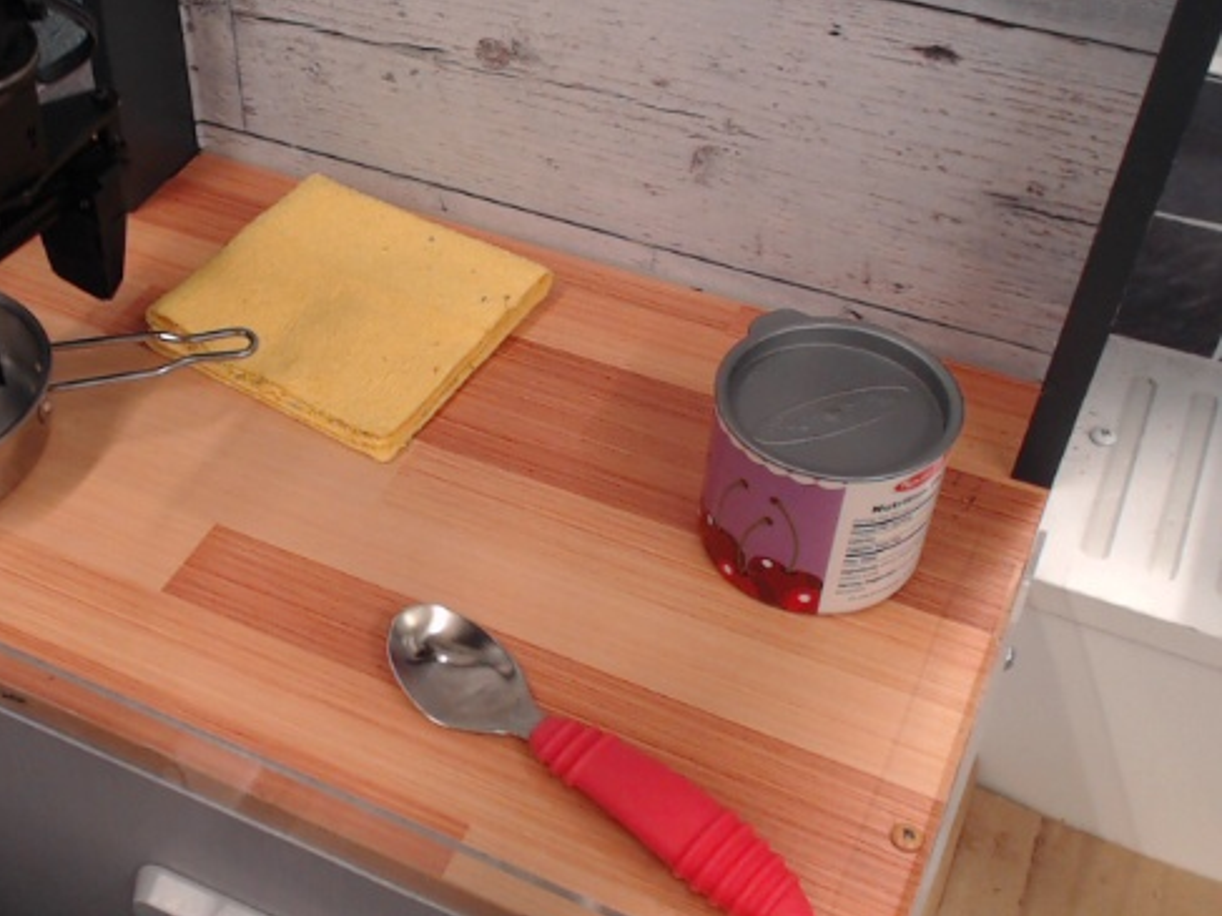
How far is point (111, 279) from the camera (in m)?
0.519
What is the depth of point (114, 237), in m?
0.506
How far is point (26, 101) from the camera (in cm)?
44.2
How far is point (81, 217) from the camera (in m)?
0.498
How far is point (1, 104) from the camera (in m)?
0.434
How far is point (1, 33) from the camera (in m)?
0.413
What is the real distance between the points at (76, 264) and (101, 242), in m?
0.023
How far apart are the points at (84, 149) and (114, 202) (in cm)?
1.9
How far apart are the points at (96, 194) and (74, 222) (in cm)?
2.4
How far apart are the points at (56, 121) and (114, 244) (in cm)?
4.7
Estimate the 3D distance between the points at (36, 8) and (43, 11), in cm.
0.7
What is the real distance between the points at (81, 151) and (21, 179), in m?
0.034
